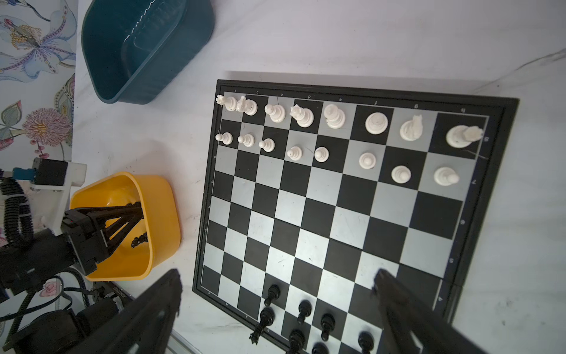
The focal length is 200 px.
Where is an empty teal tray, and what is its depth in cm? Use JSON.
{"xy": [137, 46], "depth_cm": 38.9}
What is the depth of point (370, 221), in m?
0.211
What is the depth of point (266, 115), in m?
0.256
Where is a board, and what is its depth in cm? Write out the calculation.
Position in the image: (305, 214)
Endpoints: (202, 202), (478, 233)
Span in pixels = sqrt((478 - 202)^2 + (233 - 202)^2) = 278 px
Real span: about 31.9 cm
Distance = focal length * real span / span in pixels = 200 * 31.9 / 278 = 22.9 cm
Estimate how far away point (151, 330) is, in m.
0.080
